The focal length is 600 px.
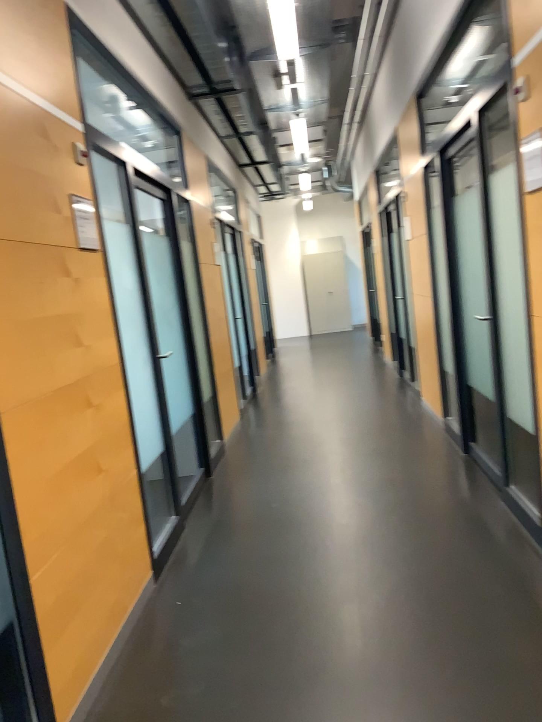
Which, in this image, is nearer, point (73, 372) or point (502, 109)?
point (73, 372)

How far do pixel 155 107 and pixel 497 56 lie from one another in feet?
7.69

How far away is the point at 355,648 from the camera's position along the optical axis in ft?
7.13

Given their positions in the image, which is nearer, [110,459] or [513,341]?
[110,459]

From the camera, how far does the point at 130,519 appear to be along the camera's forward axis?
2.64 meters

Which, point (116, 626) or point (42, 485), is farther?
point (116, 626)

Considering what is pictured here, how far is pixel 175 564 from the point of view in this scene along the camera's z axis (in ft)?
9.93

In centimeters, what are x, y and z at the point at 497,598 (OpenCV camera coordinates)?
(89, 95, 239)

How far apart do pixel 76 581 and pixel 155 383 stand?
1.44m

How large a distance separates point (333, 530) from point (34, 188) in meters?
2.19

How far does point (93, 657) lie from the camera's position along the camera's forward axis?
213 cm

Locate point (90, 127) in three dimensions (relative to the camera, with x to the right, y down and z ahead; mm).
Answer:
(-812, -1038, 2691)

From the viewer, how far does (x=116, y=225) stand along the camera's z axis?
3016mm

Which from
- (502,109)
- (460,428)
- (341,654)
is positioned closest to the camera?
(341,654)

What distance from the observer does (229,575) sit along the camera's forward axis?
2.83m

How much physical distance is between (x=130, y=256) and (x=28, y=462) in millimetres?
1624

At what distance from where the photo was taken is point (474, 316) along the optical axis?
3.73 m

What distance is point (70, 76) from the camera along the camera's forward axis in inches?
98.7

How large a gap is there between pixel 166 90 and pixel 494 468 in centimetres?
328

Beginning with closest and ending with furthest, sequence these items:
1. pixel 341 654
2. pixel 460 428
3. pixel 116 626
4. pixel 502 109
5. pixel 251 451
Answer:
pixel 341 654
pixel 116 626
pixel 502 109
pixel 460 428
pixel 251 451

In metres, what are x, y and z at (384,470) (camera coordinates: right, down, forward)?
(0.75, 0.75, 4.03)

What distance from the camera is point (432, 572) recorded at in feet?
8.65

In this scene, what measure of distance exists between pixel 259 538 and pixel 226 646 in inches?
36.9
